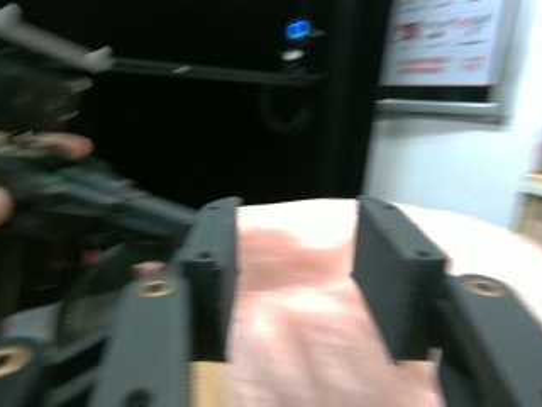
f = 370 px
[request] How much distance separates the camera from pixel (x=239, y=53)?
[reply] Pixel (x=239, y=53) is at a depth of 1.45 m.
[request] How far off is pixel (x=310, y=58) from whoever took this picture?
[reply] The distance from the camera to pixel (x=310, y=58) is 1.61 m.
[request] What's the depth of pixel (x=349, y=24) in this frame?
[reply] The camera sees pixel (x=349, y=24) at a depth of 1.51 m.
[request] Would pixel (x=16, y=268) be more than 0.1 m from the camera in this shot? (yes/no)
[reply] yes
